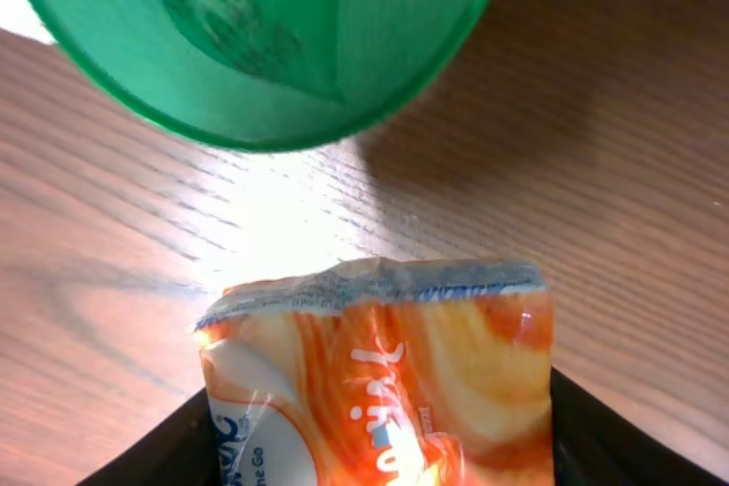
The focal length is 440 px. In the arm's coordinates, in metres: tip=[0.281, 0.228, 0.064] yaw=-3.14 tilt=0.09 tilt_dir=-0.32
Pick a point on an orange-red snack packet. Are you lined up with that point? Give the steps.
Orange-red snack packet: at (375, 357)
Spot straight below the gripper: (392, 255)
Offset right in the image ≈ 0.002 m
Offset up in the image ≈ 0.027 m (measured in the arm's xy plane; from this camera angle, the point appears below the landing spot)
Image right, in the arm's axes = (cos(yaw), sin(yaw)) = (cos(-3.14), sin(-3.14)) = (-1.000, -0.002)
Image up, in the arm's axes = (-sin(yaw), cos(yaw)) = (0.002, -1.000)
Move = offset right × image right + offset up × image up = 0.002 × (-1.000, -0.002) + 0.027 × (0.002, -1.000) = (-0.002, -0.027) m
Target = tip + move = (0.281, 0.228) + (-0.002, -0.027) = (0.279, 0.201) m
Length of the move = √((-0.002)² + (-0.027)²) = 0.027 m
Lined up (within 0.02 m)? 0.027 ≥ 0.02, so no
